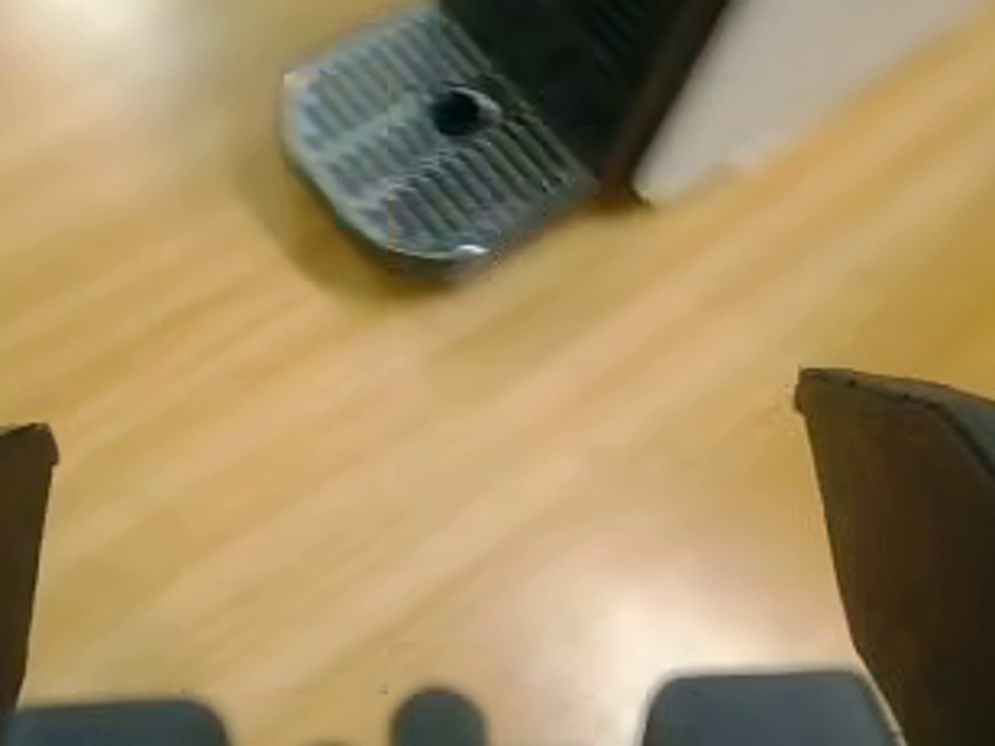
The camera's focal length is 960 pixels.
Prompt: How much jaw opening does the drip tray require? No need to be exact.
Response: About 8 cm

